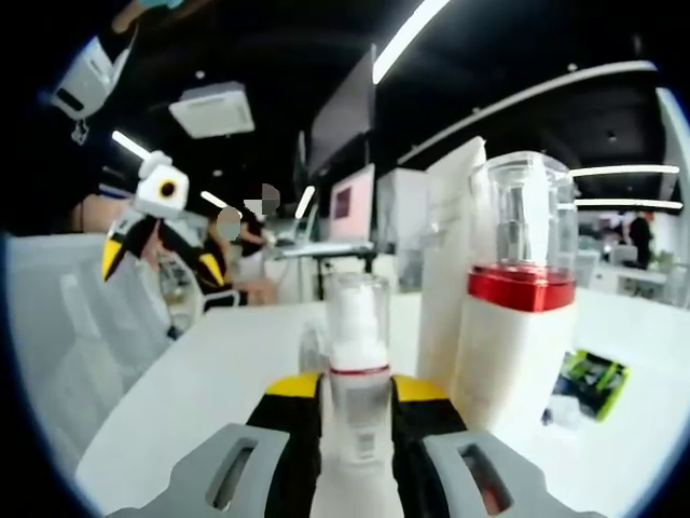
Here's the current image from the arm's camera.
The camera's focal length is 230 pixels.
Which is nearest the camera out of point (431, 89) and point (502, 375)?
Point (502, 375).
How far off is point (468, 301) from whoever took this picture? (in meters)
0.08 m.
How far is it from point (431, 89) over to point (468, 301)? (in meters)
3.21 m.
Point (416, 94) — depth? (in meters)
2.29 m.
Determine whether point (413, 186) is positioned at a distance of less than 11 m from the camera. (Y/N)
Y.
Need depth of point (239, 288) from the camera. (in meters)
1.54 m.
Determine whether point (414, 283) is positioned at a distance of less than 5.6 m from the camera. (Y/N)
Y.
